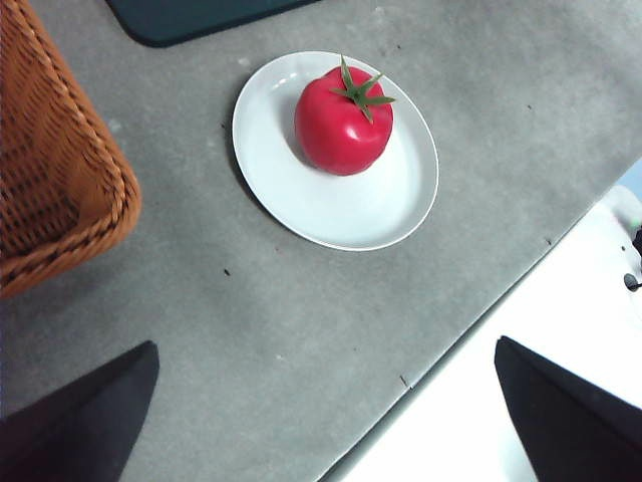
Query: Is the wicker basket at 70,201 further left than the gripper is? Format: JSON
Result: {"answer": true}
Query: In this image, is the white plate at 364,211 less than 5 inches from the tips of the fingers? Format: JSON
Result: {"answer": false}
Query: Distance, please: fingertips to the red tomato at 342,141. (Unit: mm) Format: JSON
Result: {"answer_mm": 235}
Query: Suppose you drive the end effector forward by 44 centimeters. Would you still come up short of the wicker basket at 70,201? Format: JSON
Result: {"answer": false}
